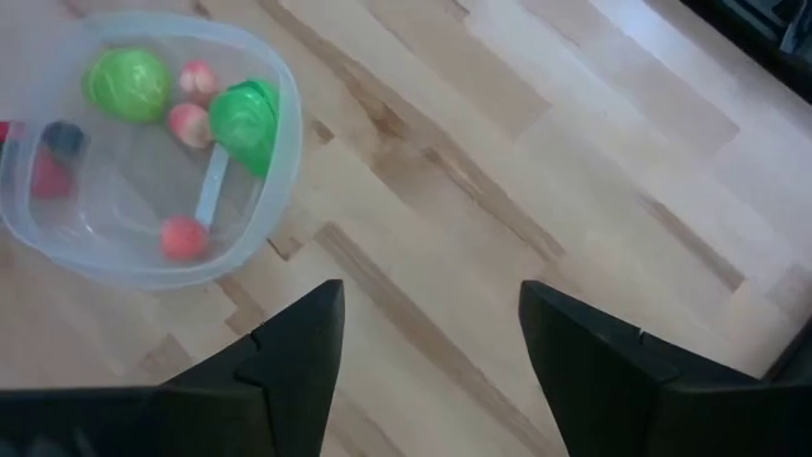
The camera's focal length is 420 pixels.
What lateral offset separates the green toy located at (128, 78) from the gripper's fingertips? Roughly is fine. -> 0.19 m to the left
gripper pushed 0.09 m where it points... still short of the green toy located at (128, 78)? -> Yep
